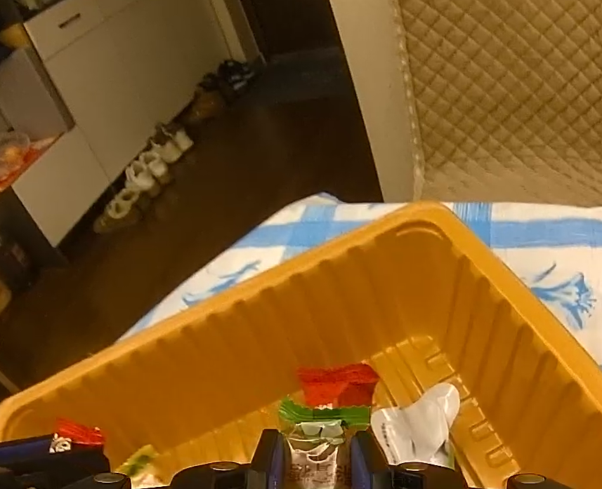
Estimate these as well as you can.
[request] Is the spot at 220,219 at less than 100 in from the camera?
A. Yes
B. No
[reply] A. Yes
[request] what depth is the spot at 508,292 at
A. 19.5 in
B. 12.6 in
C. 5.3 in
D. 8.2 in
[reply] D. 8.2 in
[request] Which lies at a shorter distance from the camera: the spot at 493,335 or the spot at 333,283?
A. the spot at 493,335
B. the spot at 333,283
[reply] A. the spot at 493,335
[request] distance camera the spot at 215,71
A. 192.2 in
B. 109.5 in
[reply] B. 109.5 in
